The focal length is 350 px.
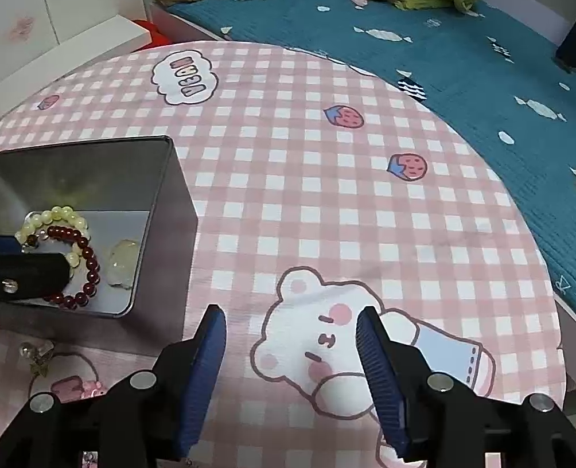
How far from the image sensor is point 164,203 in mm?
151

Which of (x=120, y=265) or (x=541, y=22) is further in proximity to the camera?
(x=541, y=22)

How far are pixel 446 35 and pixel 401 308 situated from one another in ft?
3.568

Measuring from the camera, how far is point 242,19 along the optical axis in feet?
2.965

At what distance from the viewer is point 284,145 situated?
252 millimetres

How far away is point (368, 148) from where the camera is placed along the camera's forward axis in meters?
0.251

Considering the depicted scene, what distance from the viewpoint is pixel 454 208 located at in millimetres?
225

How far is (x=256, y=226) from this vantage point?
0.710ft

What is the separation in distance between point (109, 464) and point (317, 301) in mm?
151

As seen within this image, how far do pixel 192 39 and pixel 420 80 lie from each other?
72.5 centimetres

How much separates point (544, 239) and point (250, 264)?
59.2 centimetres

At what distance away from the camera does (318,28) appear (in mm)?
882

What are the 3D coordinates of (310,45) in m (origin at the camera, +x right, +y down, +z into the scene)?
(0.059, -0.491, 0.829)

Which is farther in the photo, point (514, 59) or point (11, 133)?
point (514, 59)

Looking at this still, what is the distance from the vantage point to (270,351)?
177 millimetres

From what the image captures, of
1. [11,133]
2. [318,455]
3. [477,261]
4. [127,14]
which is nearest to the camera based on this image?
[318,455]

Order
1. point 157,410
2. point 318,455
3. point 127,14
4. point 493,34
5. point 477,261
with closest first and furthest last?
point 157,410 → point 318,455 → point 477,261 → point 493,34 → point 127,14

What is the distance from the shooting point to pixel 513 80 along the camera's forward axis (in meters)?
0.808

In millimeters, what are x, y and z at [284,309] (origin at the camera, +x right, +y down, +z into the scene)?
(-2, 41, 189)

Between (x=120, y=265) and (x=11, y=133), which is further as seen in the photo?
(x=11, y=133)

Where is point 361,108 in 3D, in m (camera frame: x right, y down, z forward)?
(0.060, -0.103, 0.275)

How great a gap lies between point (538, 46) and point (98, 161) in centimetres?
150.3

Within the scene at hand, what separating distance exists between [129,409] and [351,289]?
148 mm
